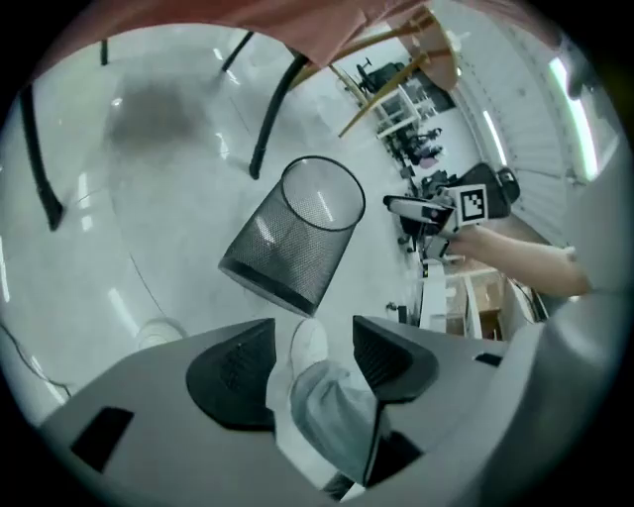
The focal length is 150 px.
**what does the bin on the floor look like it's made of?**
it looks like it's made of dark metal mesh.

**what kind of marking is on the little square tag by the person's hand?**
it has a black and white blocky pattern, like a fiducial marker.

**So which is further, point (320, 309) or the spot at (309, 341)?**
point (320, 309)

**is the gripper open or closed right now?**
it's open

